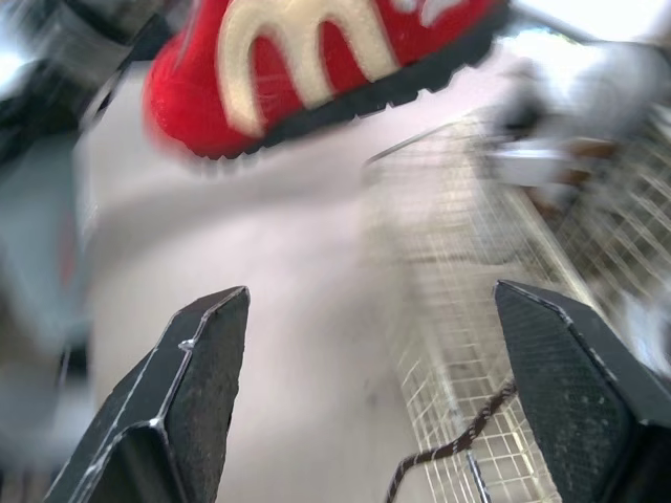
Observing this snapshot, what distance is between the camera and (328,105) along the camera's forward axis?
0.495 ft

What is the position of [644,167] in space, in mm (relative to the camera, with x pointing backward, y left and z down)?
(-215, -166, -47)

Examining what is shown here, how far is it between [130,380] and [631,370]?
0.079m

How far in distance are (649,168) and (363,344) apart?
0.210m

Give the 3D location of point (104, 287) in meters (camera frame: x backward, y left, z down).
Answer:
(-0.341, 0.193, 0.027)

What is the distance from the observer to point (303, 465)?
252 mm

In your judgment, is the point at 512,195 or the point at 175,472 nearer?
the point at 175,472

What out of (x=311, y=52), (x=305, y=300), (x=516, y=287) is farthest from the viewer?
(x=305, y=300)

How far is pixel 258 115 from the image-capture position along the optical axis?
0.156 meters

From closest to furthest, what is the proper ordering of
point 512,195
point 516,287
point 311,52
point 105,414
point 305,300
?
point 105,414 → point 516,287 → point 311,52 → point 512,195 → point 305,300

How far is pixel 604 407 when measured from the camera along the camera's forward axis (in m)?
0.061

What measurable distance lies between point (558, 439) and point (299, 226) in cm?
33.7

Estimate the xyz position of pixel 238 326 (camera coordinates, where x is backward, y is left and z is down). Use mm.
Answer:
(-96, 23, 17)

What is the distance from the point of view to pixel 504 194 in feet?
0.762

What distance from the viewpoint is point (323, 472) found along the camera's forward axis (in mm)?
250

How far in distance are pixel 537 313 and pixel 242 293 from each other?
67 millimetres

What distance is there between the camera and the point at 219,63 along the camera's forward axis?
148 mm

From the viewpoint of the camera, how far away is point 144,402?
0.198 feet

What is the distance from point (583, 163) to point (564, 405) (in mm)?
191

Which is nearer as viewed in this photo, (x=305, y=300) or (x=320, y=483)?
(x=320, y=483)

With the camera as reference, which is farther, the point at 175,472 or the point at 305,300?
the point at 305,300

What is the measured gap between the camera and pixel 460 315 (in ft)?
1.083

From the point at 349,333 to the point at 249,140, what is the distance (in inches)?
7.60
